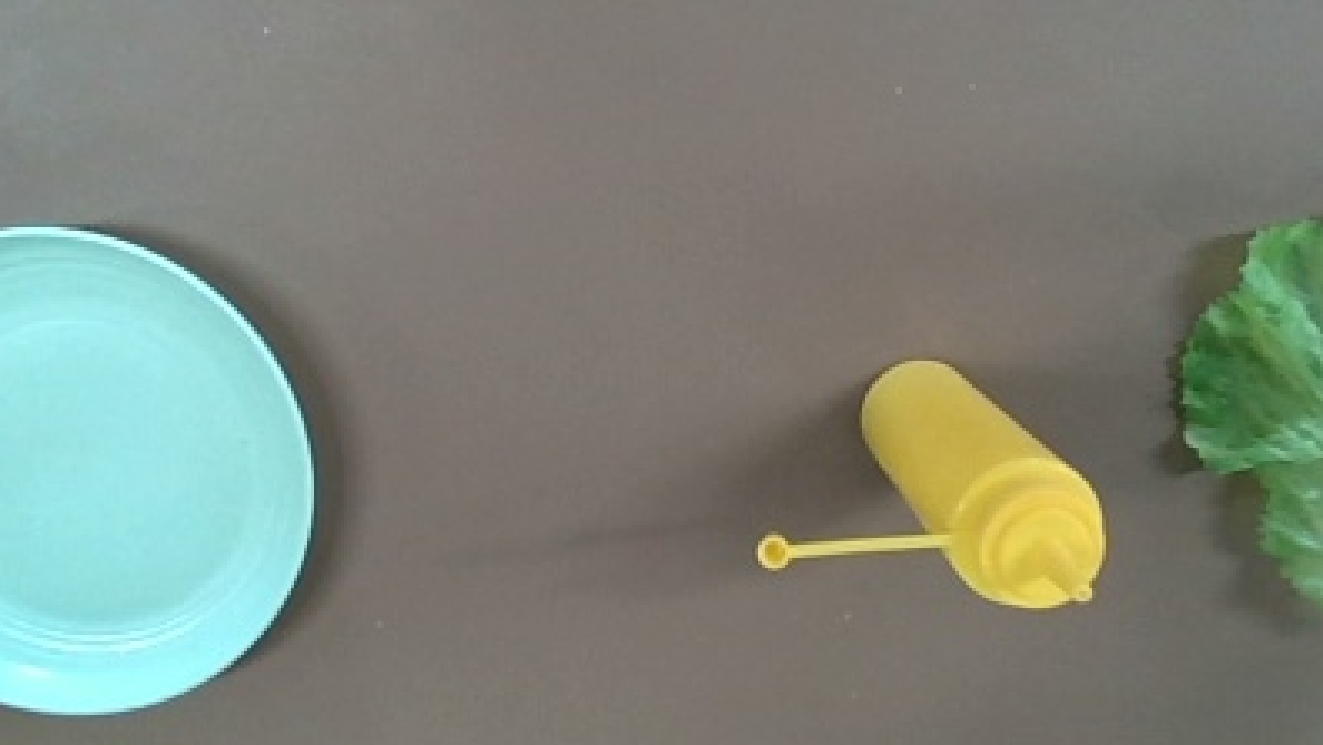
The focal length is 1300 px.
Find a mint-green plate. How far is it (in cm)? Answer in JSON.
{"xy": [58, 462], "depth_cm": 52.1}
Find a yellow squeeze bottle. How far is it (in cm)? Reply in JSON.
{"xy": [1007, 512], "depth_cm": 38.3}
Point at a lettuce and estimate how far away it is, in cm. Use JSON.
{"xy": [1321, 369], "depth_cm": 50.4}
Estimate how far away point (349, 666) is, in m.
0.546
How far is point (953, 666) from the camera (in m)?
0.551
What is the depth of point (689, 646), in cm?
54.7
